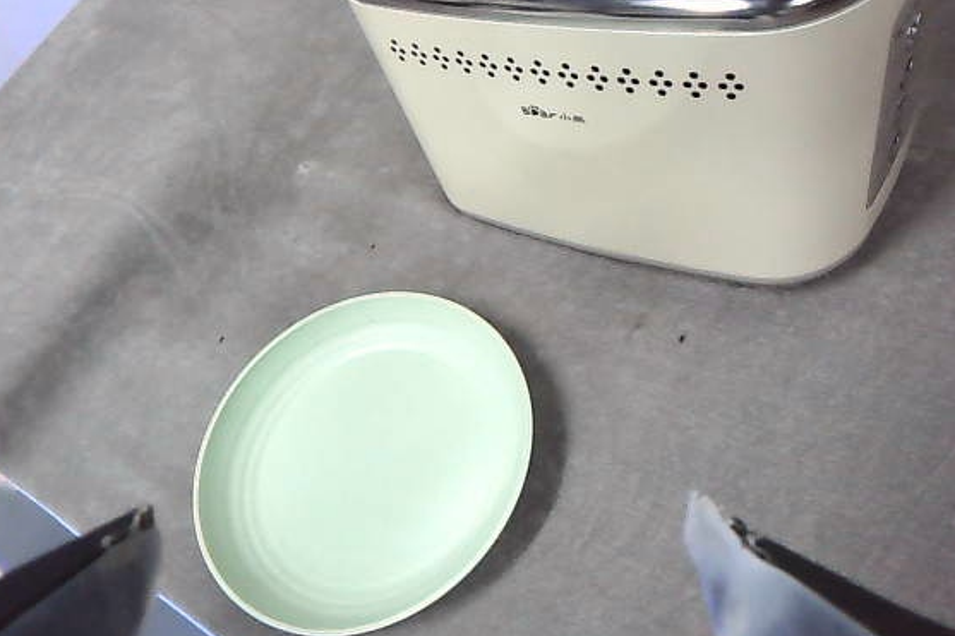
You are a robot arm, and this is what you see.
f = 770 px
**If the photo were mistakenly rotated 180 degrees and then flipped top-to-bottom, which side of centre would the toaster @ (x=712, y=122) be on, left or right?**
left

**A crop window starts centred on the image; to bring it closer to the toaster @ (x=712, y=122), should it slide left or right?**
right

